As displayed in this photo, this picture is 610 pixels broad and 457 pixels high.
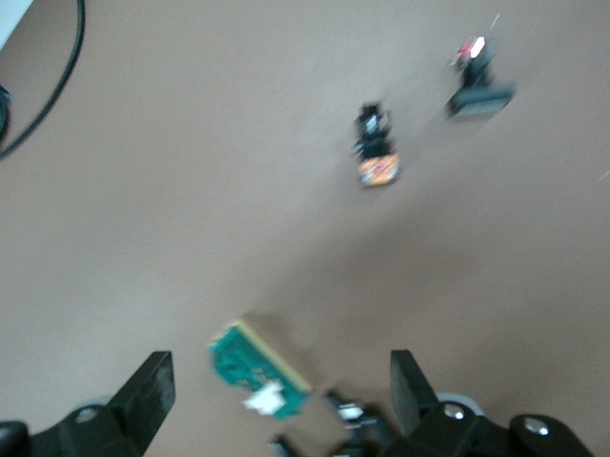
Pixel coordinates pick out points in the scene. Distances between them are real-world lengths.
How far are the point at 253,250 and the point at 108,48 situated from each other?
0.265m

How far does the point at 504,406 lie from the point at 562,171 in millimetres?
262

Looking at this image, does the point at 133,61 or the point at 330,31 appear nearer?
the point at 330,31

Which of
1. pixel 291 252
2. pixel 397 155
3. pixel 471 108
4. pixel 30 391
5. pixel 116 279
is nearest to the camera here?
pixel 471 108

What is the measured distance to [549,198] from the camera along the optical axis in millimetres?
379

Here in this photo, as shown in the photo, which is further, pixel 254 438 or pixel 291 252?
pixel 254 438

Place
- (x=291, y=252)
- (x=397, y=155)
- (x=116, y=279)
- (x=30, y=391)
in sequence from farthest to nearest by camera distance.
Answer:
(x=30, y=391), (x=116, y=279), (x=291, y=252), (x=397, y=155)

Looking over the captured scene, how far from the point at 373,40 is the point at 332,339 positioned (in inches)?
12.50

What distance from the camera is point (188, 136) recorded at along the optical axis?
1.344 ft

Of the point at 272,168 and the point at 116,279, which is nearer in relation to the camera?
the point at 272,168

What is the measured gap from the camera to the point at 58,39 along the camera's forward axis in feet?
1.330

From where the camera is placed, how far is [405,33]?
36.6 centimetres

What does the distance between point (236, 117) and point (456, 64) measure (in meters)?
0.224

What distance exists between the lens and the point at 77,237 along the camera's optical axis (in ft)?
1.464

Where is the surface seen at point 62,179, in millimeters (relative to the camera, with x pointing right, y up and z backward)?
(-278, 56, -436)

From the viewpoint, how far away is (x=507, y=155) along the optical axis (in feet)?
1.234

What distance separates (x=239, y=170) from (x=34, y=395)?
40.8 centimetres

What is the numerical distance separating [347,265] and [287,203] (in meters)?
0.093

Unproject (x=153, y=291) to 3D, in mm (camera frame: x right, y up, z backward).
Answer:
(-178, -74, -448)

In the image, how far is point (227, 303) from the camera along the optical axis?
1.445 feet

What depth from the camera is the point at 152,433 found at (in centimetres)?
13.4

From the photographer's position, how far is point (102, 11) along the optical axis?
39.6cm

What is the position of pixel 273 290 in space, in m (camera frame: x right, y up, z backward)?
(-0.036, -0.070, -0.431)
